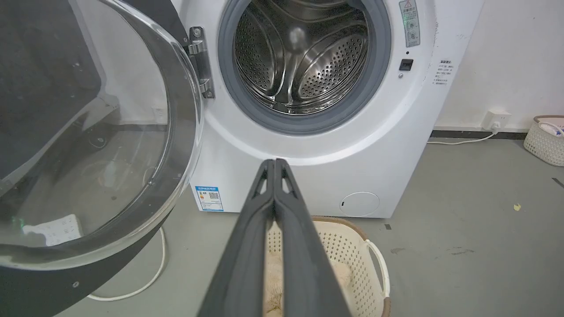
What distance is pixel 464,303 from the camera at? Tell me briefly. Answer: The distance from the camera to pixel 464,303 is 494 millimeters.
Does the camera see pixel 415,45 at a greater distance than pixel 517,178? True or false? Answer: false
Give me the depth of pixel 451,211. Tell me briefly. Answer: Looking through the camera, pixel 451,211 is about 718 millimeters away.
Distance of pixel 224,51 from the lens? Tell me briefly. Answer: The photo places pixel 224,51 at a depth of 428 millimeters.
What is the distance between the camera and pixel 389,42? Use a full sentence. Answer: From where the picture was taken, pixel 389,42 is about 398 millimeters away.
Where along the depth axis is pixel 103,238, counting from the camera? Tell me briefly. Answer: The distance between the lens and pixel 103,238 is 236 millimeters.
